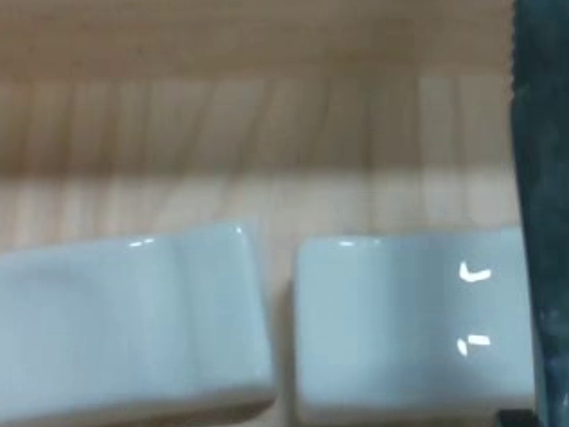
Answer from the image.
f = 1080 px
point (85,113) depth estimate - 0.309 m.
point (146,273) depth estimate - 0.265 m.
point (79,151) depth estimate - 0.304 m.
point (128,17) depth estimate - 0.288 m.
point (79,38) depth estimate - 0.297 m.
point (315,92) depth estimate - 0.304 m.
